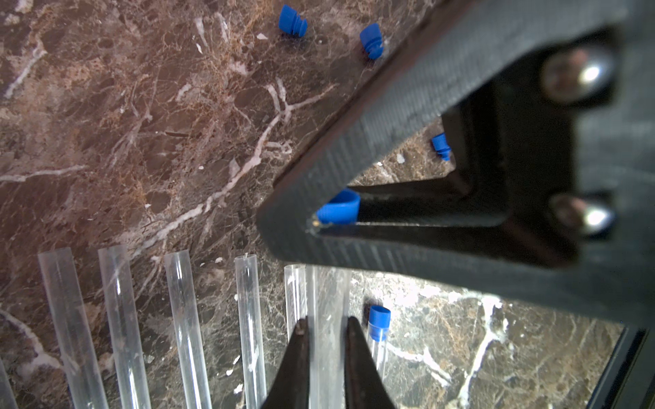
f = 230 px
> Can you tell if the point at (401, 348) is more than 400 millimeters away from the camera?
Nope.
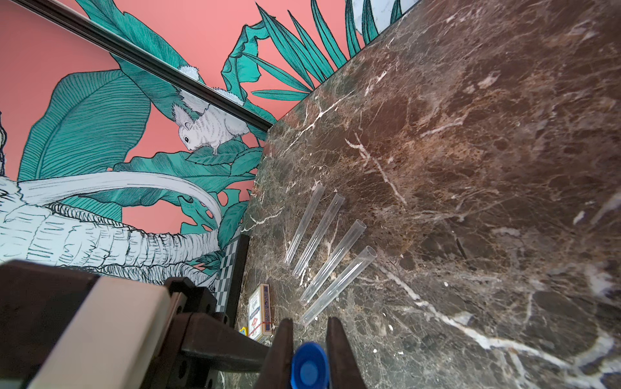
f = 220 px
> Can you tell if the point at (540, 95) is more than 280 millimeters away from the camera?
Nope.
